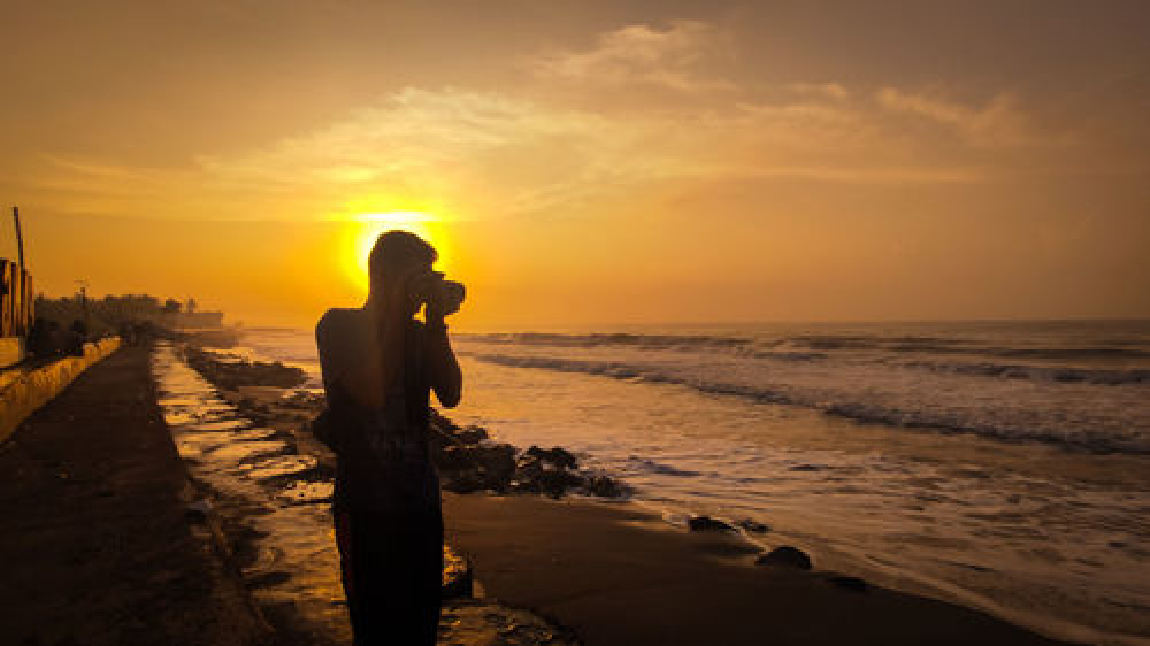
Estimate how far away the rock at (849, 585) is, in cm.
429.7
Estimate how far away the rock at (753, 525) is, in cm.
584.8
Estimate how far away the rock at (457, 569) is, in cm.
317.0
